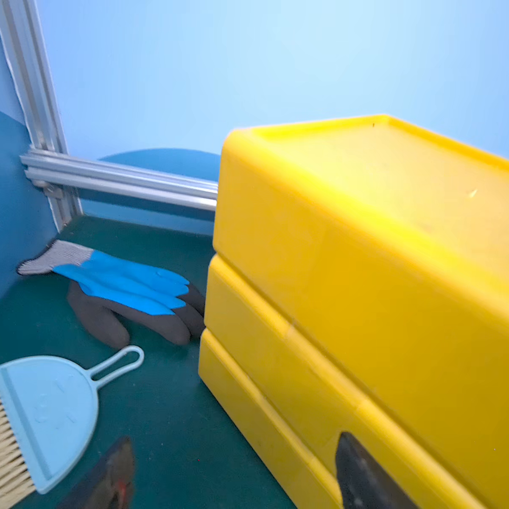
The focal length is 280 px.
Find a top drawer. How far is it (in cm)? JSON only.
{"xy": [459, 272], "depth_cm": 9.4}
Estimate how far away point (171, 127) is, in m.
0.42
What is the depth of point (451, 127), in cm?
39.9
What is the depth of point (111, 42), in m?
0.36
